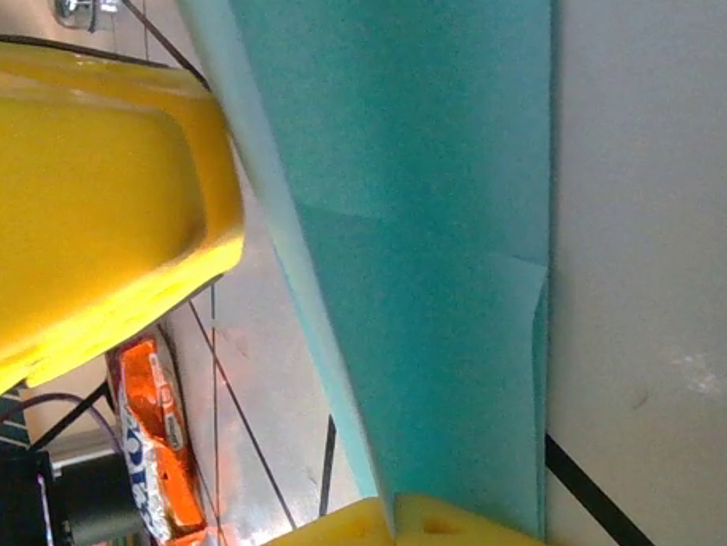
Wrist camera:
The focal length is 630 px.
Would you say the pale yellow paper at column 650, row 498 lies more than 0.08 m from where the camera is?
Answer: I don't see any pale yellow paper in this image.
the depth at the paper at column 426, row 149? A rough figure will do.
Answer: 0.06 m
